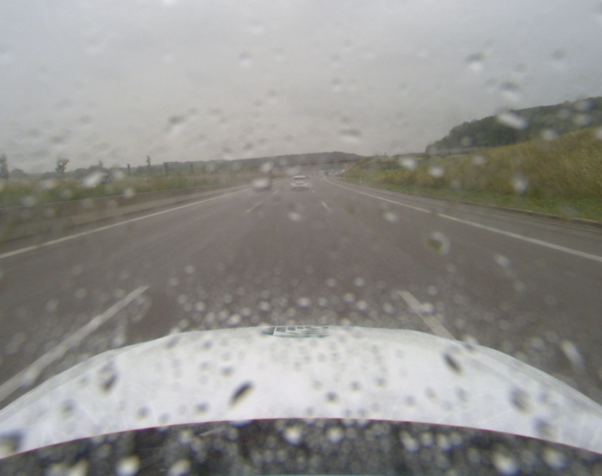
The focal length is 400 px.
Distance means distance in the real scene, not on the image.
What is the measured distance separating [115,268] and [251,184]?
29209 mm

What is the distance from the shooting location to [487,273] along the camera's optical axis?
20.5ft

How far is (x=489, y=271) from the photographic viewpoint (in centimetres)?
636

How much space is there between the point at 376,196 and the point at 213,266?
21320mm

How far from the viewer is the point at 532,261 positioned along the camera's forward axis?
716cm

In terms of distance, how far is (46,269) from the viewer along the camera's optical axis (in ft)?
22.0

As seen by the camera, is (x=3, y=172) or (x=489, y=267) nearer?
(x=489, y=267)

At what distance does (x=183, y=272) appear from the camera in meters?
6.45

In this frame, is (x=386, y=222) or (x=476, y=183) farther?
(x=476, y=183)

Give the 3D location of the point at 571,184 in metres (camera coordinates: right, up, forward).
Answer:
(11.81, 2.36, 17.84)

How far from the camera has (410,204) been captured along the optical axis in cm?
1946

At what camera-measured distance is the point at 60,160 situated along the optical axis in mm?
52081

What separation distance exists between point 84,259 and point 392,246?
19.9 feet

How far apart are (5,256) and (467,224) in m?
11.3

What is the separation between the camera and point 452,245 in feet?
28.4

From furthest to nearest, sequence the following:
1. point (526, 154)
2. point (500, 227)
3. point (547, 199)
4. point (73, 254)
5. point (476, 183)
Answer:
point (476, 183) > point (526, 154) > point (547, 199) > point (500, 227) > point (73, 254)

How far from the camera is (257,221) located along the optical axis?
1353cm

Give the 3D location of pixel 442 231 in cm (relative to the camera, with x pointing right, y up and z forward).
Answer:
(366, 22, 1070)

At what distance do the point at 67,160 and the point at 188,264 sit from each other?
5585 cm

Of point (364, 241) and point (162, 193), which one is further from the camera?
point (162, 193)

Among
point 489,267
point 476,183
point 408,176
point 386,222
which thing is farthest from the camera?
point 408,176

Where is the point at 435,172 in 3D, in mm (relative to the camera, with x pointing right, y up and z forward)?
(12316, 5969, 36878)

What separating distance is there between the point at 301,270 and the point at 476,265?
291 centimetres
